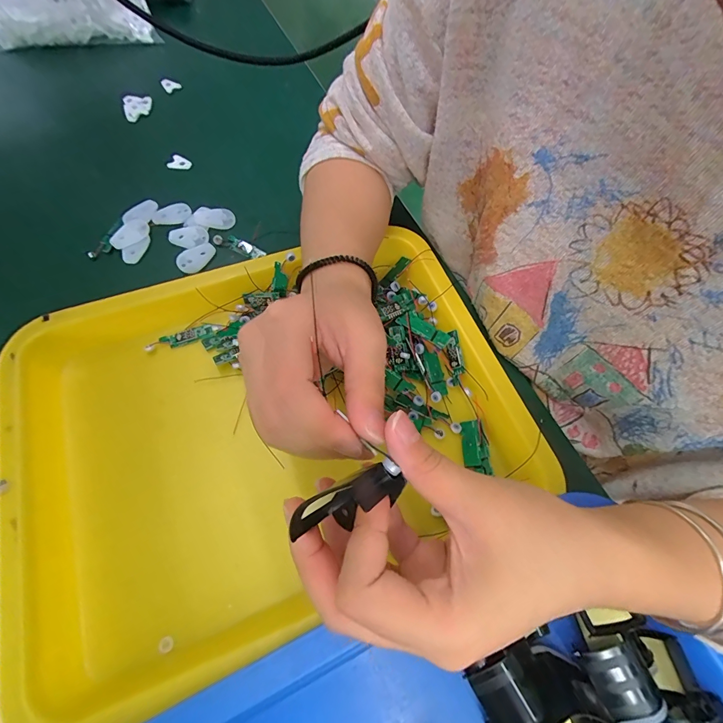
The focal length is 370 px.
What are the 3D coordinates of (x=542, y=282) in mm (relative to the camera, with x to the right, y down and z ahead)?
(119, -52, 246)

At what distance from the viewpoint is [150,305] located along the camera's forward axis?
29.0 centimetres

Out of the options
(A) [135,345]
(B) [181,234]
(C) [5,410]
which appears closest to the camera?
(C) [5,410]

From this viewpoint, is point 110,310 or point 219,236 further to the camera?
point 219,236

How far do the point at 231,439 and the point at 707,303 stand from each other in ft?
0.954

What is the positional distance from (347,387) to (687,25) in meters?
0.190

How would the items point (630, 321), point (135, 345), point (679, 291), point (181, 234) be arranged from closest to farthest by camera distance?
point (679, 291) → point (630, 321) → point (135, 345) → point (181, 234)

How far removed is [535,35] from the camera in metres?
0.179

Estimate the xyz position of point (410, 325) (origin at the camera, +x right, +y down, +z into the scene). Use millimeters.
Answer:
(38, -28, 289)

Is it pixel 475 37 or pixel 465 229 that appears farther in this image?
pixel 465 229

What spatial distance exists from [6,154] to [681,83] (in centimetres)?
52.6

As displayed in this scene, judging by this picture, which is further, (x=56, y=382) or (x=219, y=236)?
(x=219, y=236)

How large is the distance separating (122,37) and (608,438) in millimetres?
722

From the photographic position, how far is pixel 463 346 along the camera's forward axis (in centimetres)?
28.5

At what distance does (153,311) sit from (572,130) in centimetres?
30.1

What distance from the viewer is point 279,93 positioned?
0.457 metres

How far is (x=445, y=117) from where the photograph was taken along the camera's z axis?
235 millimetres

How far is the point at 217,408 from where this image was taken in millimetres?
281

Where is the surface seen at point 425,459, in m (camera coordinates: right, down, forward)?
(0.025, 0.038, 0.145)

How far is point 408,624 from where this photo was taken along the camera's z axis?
0.119 metres

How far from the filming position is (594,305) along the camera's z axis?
0.227m

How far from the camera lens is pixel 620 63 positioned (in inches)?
6.50

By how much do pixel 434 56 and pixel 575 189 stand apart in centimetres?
11.4
